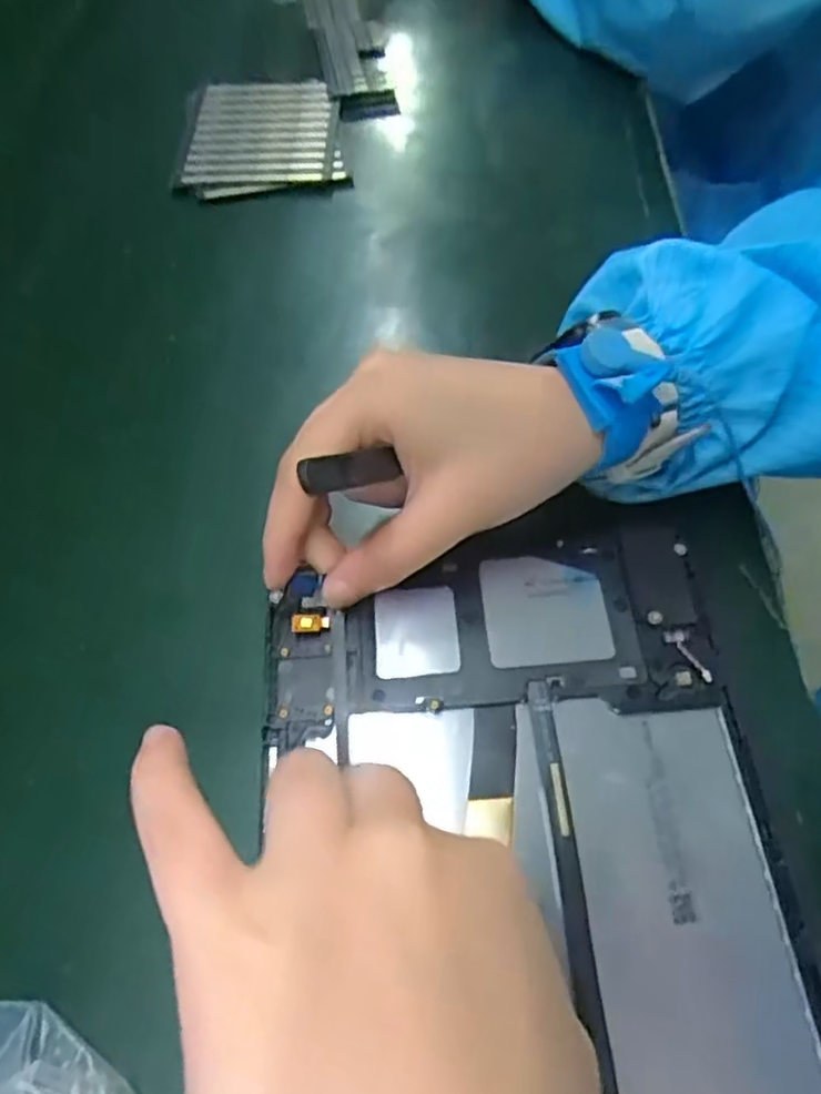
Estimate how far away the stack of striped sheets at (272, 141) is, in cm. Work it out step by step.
Edges: (172, 181), (344, 159)
Actual size ≈ 10.2 cm
Size in the image = √((344 - 172)² + (181 - 159)²) = 173 px
Focal length ≈ 740 px
Distance from the camera = focal length × actual size / size in the image = 740 × 10.2 / 173 = 43.6 cm
